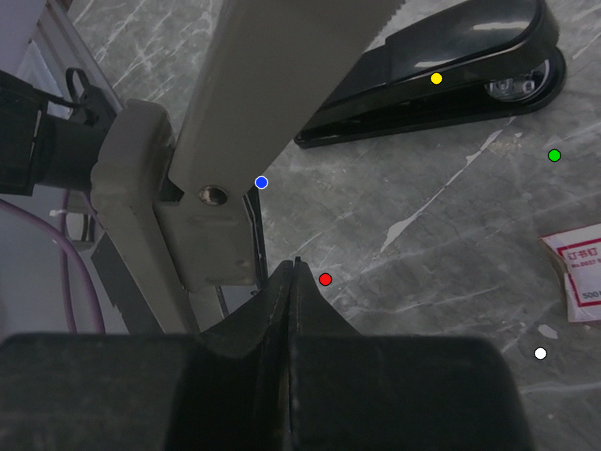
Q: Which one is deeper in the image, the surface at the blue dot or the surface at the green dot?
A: surface at the blue dot
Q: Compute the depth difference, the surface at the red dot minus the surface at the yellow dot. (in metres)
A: 0.075
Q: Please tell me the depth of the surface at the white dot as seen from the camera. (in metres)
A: 0.172
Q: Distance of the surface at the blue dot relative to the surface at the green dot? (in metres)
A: 0.180
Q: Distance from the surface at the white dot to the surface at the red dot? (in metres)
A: 0.120
